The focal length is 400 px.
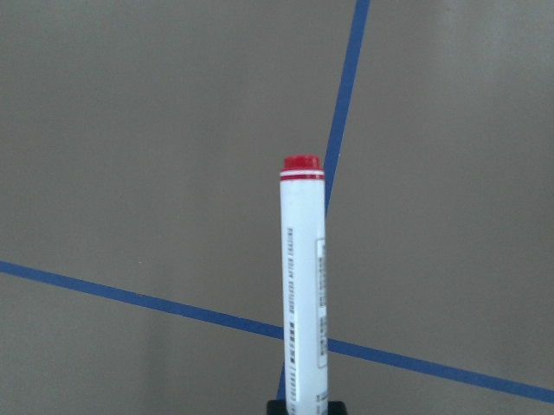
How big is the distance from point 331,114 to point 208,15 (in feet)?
0.410

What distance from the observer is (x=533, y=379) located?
30.1 cm

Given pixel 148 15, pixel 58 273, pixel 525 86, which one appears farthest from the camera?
pixel 58 273

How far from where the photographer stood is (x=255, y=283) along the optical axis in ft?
1.061

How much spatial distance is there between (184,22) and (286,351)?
0.925 feet

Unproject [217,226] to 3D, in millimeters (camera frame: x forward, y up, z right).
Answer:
(325, -14, -48)

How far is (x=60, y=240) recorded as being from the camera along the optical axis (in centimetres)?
34.2

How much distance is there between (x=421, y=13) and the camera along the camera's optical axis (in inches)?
11.74

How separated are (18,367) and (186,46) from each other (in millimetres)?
315

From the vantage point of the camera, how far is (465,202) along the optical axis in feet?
0.989

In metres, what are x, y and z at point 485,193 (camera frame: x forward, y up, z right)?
(0.299, 0.012, 0.155)

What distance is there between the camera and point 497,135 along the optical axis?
29.6cm

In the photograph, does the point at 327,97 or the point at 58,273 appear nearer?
the point at 327,97

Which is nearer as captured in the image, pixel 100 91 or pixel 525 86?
pixel 525 86

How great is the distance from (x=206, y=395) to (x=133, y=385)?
0.209 feet

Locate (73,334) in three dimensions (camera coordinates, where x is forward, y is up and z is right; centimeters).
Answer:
(34.5, -10.8, -17.5)

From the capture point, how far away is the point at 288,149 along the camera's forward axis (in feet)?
1.034

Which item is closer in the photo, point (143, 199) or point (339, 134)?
point (339, 134)

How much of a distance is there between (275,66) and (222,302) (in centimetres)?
19.3

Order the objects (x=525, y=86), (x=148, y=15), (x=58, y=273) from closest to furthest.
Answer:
(x=525, y=86) → (x=148, y=15) → (x=58, y=273)

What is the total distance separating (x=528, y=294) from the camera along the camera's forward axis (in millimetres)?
299

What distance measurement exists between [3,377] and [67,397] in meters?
0.064

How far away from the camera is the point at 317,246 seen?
126mm
